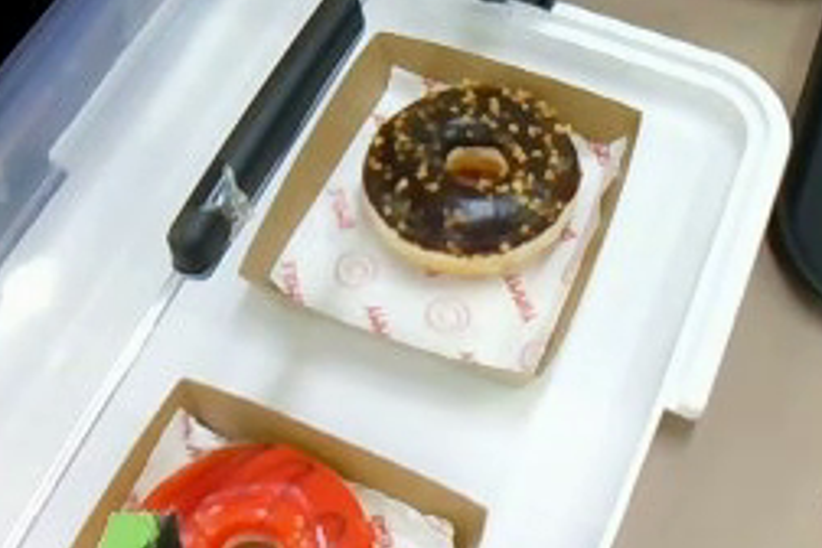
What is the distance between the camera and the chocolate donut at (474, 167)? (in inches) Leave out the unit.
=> 20.0
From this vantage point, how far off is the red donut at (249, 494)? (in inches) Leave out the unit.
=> 16.2
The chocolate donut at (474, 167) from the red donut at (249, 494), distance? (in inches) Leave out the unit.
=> 6.9
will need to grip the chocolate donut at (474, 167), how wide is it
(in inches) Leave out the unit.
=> 3.6
